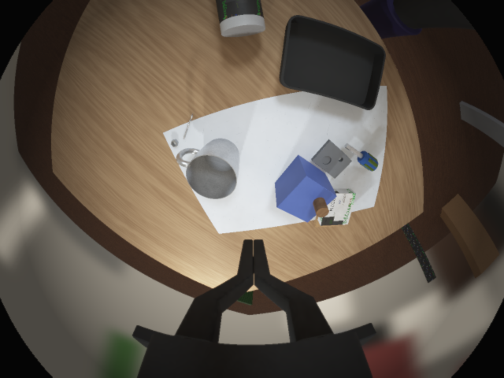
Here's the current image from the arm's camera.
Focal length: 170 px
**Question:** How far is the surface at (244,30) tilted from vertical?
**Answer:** 0°.

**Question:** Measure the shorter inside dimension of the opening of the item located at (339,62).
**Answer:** 10.5 centimetres.

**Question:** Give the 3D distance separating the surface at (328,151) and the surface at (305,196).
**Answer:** 9.4 centimetres.

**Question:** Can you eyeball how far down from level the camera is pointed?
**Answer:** 53°.

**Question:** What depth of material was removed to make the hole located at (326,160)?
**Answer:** 0.3 centimetres.

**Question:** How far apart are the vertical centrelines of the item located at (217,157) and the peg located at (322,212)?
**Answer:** 17.3 centimetres.

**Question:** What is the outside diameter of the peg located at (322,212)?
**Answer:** 2.1 centimetres.

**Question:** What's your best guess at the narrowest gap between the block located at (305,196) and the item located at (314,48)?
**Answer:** 11.0 centimetres.

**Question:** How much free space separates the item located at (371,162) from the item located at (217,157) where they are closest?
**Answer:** 18.3 centimetres.

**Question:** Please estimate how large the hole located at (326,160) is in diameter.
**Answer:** 1.8 centimetres.

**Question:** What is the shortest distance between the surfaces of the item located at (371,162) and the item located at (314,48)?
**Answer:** 6.7 centimetres.

